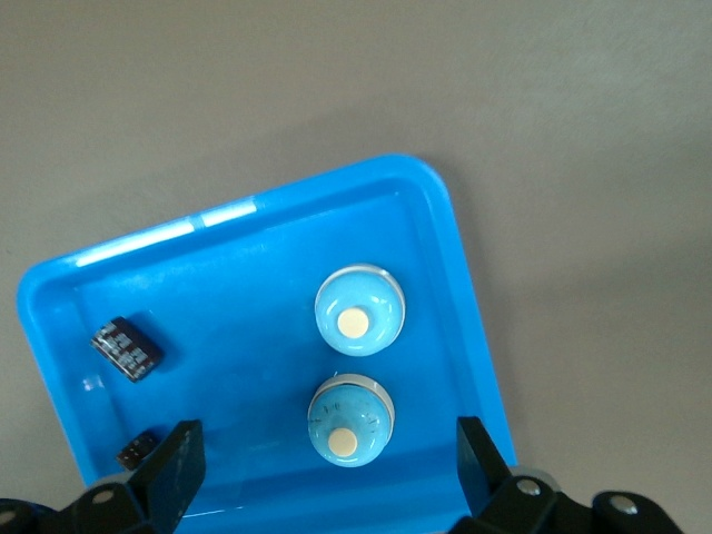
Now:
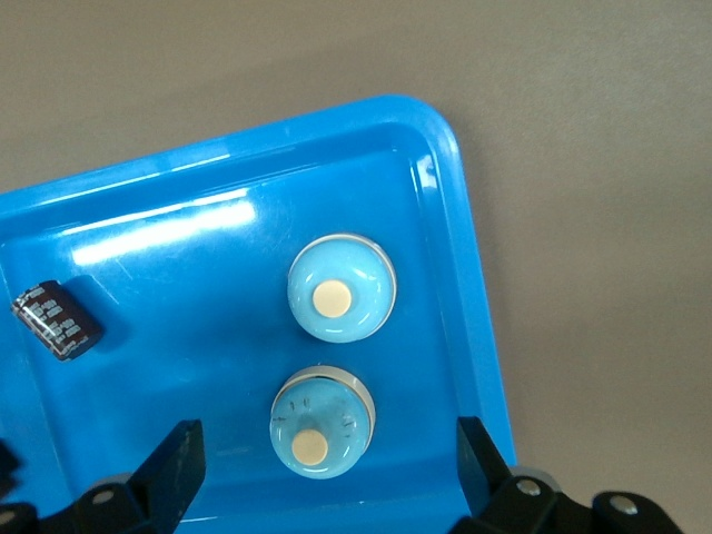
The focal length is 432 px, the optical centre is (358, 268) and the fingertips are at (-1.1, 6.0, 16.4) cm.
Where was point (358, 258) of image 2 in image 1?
[372, 287]
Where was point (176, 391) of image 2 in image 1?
[226, 400]
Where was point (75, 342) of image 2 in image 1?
[144, 367]
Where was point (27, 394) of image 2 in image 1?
[102, 409]
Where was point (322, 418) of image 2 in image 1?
[351, 418]
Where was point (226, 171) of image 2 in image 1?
[255, 221]
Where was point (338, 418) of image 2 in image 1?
[364, 417]
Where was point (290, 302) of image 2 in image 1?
[319, 325]
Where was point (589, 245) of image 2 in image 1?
[564, 261]
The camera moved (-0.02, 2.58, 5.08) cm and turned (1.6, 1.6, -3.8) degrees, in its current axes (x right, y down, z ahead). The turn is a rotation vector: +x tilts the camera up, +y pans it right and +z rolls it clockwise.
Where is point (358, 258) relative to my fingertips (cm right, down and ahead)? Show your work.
Match in image 1: (372, 287)
Lens distortion: small
Corrected for the turn = (372, 287) rotated by (-1.6, -1.6, 3.8) degrees = (358, 300)
Disparity in y = 300 - 258 = 42 px
Pixels from centre = 300 - 268 = 32 px
Depth = (focal length · move down - pixels from centre · move ahead) / disparity = (432 · 2.58 - 32 · 5.08) / 42 = (1114.56 - 162.56) / 42 = 952 / 42 = 22.7 cm
Right of the camera = (x - centre x) · depth / focal length = (358 - 358) · 22.7 / 432 = 0.0 cm
Down from the camera = (y - centre y) · depth / focal length = (258 - 268) · 22.7 / 432 = -0.5 cm
From the fingertips = (right, down, depth) - fingertips = (0.0, -0.5, 22.7) - (-1.1, 6.0, 16.4) = (1.1, -6.5, 6.3) cm
Between the fingers? no
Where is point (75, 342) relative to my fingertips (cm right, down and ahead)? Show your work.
Match in image 1: (144, 367)
Lens distortion: small
Corrected for the turn = (144, 367) rotated by (-1.6, -1.6, 3.8) degrees = (121, 366)
Disparity in x = 121 - 75 = 46 px
Pixels from centre = 121 - 358 = -237 px
Depth = (focal length · move right - pixels from centre · move ahead) / disparity = (432 · (-0.02) - (-237) · 5.08) / 46 = (-8.64 - (-1203.96)) / 46 = 1195.32 / 46 = 26.0 cm
Right of the camera ≈ -17.3 cm
Down from the camera ≈ 4.5 cm
From the fingertips = (right, down, depth) - fingertips = (-17.3, 4.5, 26.0) - (-1.1, 6.0, 16.4) = (-16.2, -1.5, 9.6) cm
Between the fingers? no
